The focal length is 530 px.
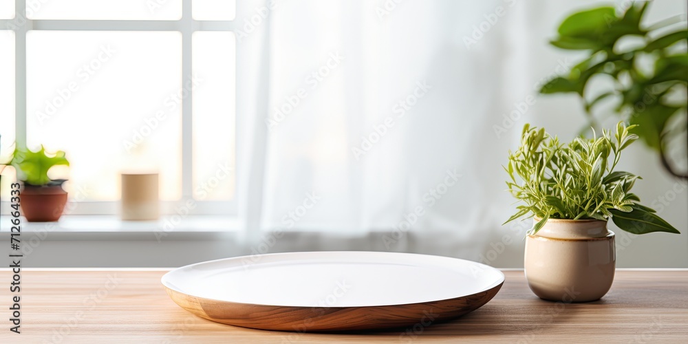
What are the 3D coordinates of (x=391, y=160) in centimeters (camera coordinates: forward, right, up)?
(150, 13, 3)

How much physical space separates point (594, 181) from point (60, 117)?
1675mm

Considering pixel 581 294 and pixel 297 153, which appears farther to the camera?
pixel 297 153

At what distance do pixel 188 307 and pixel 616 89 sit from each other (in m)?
1.40

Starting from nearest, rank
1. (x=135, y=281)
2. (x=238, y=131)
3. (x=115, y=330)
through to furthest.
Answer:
(x=115, y=330)
(x=135, y=281)
(x=238, y=131)

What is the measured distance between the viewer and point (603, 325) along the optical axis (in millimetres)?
592

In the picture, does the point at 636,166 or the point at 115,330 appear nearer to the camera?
the point at 115,330

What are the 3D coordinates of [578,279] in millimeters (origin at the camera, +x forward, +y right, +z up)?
(667, 296, -136)

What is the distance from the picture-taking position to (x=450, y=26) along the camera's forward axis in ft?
4.92

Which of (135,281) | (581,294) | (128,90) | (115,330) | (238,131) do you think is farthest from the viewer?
(128,90)

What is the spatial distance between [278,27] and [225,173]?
19.3 inches

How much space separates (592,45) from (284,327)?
1.29 m

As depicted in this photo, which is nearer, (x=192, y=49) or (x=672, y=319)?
(x=672, y=319)

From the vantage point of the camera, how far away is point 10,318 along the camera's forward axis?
615mm

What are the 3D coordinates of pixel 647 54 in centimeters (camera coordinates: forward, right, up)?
(152, 87, 34)

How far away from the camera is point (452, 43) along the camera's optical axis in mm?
1505

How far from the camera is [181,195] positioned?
1.71 meters

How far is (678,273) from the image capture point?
883 mm

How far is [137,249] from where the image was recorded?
5.12ft

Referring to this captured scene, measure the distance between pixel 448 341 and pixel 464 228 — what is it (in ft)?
3.25

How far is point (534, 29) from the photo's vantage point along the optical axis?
1.52 meters

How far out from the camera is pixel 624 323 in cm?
60

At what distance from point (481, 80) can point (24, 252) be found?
1427 millimetres
